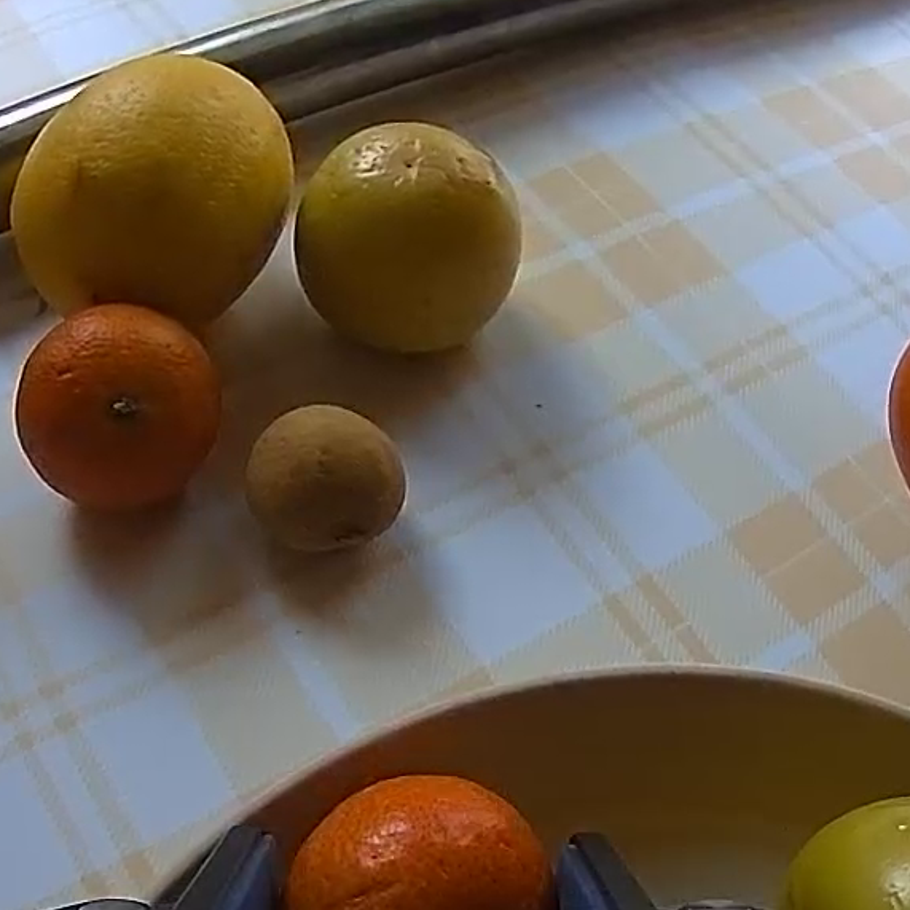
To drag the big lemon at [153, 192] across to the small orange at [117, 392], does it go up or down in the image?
down
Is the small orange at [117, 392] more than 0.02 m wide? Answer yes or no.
yes
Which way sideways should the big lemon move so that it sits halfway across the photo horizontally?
right
